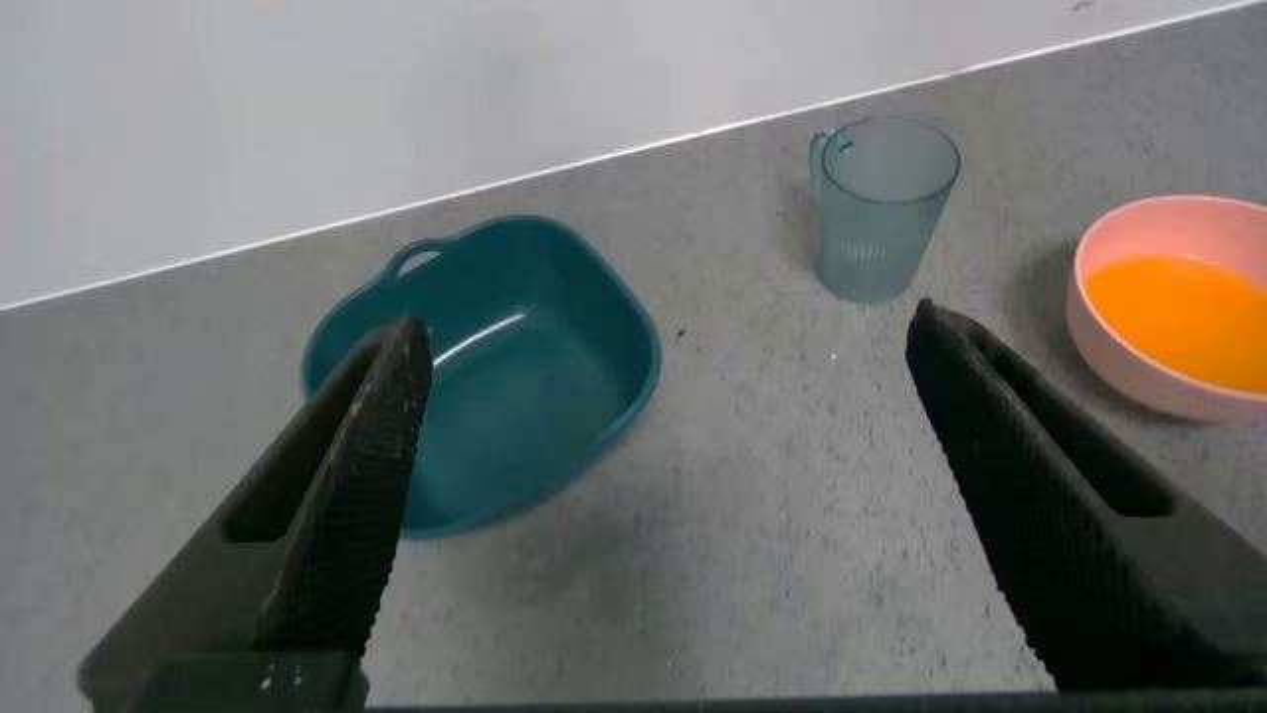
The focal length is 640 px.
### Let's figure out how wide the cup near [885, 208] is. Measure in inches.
3.0

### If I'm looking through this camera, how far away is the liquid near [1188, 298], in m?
0.400

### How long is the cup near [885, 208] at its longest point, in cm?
12.6

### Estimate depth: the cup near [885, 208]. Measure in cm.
38.7

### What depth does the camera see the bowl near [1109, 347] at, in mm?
357

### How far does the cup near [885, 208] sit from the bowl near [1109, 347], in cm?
14.5

